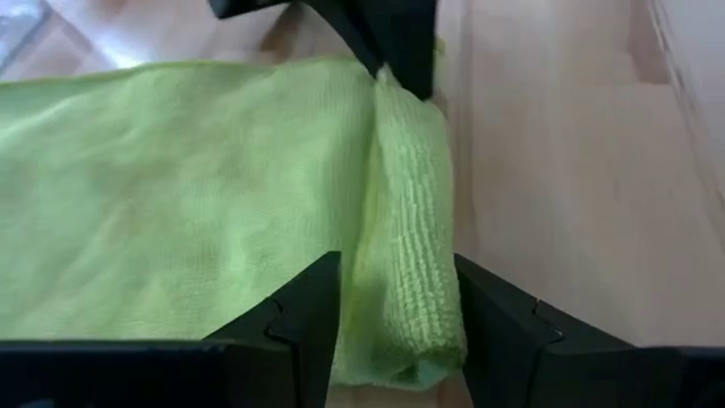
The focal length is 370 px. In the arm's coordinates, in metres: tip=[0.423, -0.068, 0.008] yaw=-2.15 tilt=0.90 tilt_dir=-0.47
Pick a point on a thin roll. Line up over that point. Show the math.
Thin roll: pixel (410, 272)
Spot straight below the gripper: (399, 271)
Offset right in the image ≈ 0.003 m
Offset up in the image ≈ -0.005 m
Image right, in the arm's axes = (cos(yaw), sin(yaw)) = (cos(-2.15), sin(-2.15)) = (-0.547, -0.837)
Image up, in the arm's axes = (-sin(yaw), cos(yaw)) = (0.837, -0.547)
Move = offset right * image right + offset up * image up = 0.003 * (-0.547, -0.837) + (-0.005) * (0.837, -0.547) = (-0.006, 0.000) m
Target = tip + move = (0.423, -0.068) + (-0.006, 0.000) = (0.417, -0.068) m
Distance to move = sqrt((-0.006)^2 + 0.000^2) = 0.006 m
Lined up before moving (within 0.02 m)? 0.006 < 0.02, so yes
